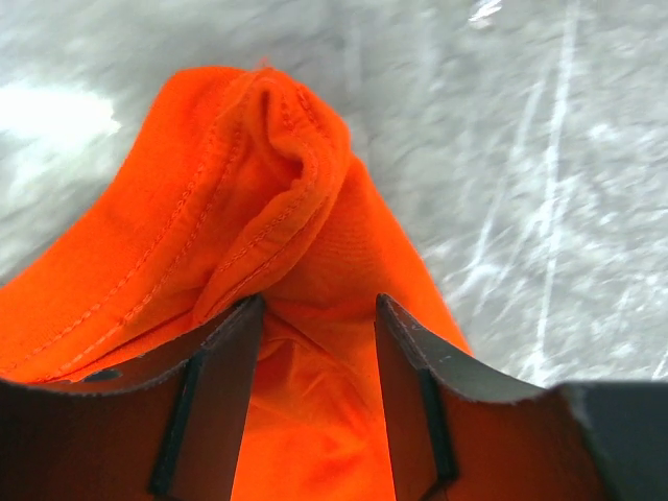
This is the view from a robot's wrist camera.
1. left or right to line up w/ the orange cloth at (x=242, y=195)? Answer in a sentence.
From the hand's current position, the orange cloth at (x=242, y=195) is to the left.
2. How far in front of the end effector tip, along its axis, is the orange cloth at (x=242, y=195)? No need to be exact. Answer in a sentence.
For the fingertips to be even with the orange cloth at (x=242, y=195), the arm must advance 2 centimeters.
